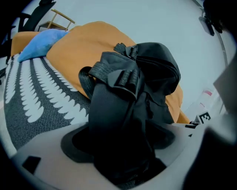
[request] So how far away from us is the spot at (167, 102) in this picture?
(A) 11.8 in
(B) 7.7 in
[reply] (A)
